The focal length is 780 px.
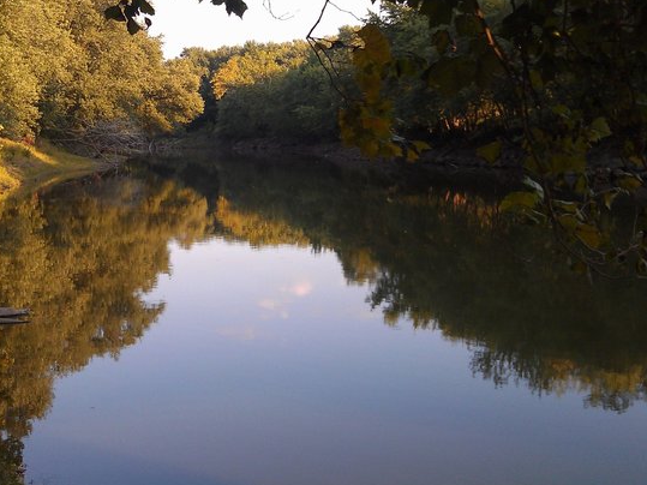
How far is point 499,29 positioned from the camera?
277cm

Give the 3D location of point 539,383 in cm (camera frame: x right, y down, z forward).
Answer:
(325, 213, 1202)

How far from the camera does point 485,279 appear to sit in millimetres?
19022

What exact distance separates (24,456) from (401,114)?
175ft

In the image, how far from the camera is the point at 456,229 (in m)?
26.5

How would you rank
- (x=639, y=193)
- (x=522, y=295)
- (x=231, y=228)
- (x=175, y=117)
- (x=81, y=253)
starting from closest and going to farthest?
(x=522, y=295) → (x=81, y=253) → (x=231, y=228) → (x=639, y=193) → (x=175, y=117)

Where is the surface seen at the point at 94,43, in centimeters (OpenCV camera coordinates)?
(-1614, -1399, 5446)

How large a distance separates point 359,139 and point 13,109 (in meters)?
34.4

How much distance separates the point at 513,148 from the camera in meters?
2.82

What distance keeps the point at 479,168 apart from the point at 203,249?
33.4m

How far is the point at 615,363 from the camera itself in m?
12.7

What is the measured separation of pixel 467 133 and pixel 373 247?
38274 mm

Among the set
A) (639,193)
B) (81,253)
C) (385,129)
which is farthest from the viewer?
(639,193)

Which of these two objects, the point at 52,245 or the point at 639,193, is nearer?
the point at 52,245

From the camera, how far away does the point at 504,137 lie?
283 cm

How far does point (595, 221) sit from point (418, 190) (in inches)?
1518

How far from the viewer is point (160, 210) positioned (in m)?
34.1

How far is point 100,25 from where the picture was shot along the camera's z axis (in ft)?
176

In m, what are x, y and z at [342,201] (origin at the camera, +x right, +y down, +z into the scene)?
(0.89, -1.96, 37.10)

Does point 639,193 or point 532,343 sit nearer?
point 532,343

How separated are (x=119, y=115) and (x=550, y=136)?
56.1 metres

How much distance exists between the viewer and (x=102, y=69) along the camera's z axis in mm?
53687

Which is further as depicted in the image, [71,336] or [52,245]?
[52,245]
